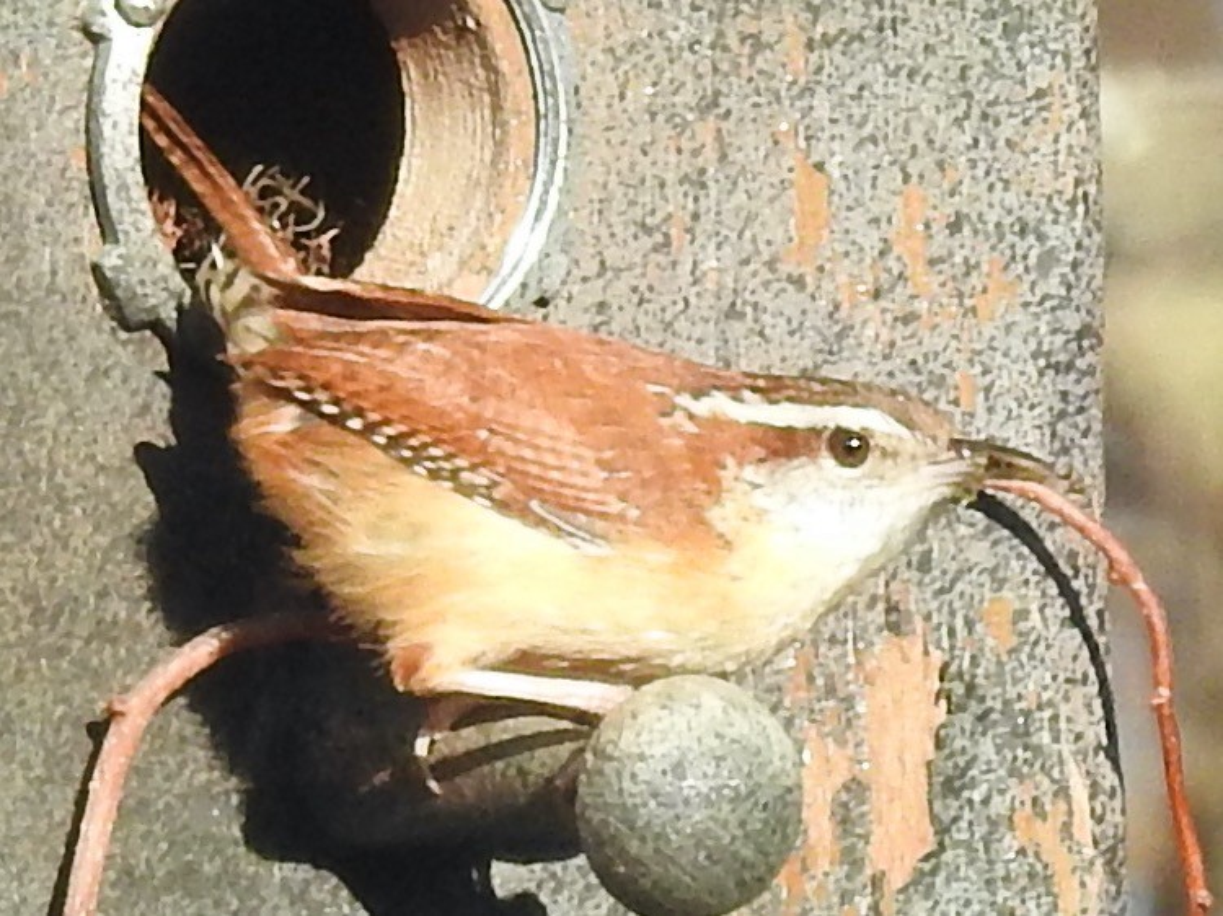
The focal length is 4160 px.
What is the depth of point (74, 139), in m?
0.543
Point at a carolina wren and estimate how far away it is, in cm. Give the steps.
Location: (555, 475)
Edges: (235, 390), (1050, 475)
Span in the image = √((1050 - 235)² + (475 - 390)²) = 819 px
Real span ≈ 10.5 cm
Depth = focal length × real span / span in the image = 4160 × 10.5 / 819 = 53.3 cm
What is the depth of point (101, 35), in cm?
54.4
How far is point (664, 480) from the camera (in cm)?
53.8
